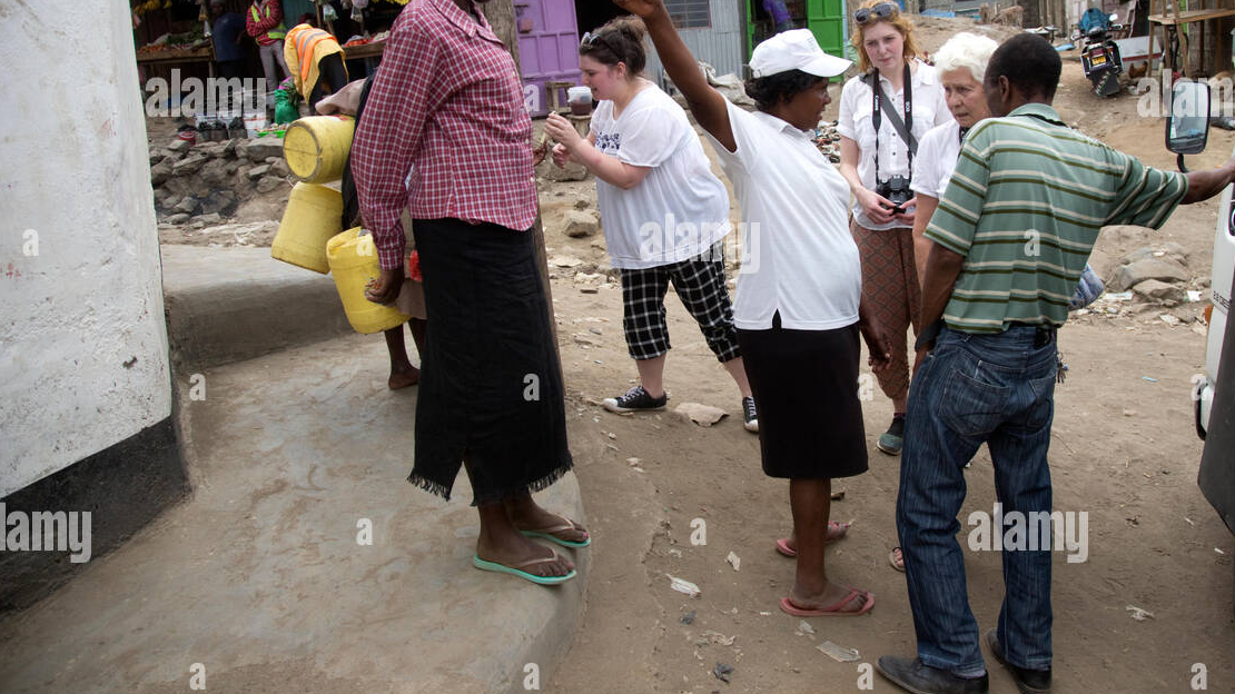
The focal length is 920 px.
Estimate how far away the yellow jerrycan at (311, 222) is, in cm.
373.0
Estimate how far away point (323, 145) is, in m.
3.60
